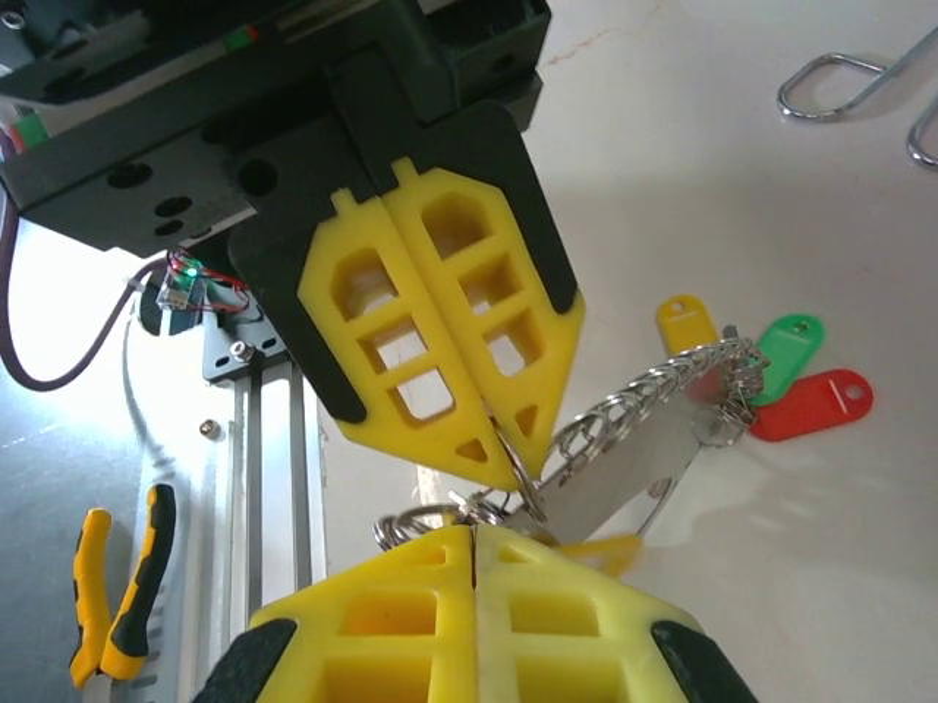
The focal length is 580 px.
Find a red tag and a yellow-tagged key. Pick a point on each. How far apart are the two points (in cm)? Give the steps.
Red tag: at (831, 399), depth ~ 23.2 cm
Yellow-tagged key: at (685, 322), depth ~ 26.8 cm
Gap across the image ~ 5.6 cm
Depth gap = 26.8 - 23.2 = 3.6 cm
Total distance = sqrt(gap across the image**2 + depth gap**2) = sqrt(5.6**2 + 3.6**2) = 6.7 cm
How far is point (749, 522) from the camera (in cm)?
22.6
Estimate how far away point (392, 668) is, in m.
0.06
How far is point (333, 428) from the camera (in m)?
0.32
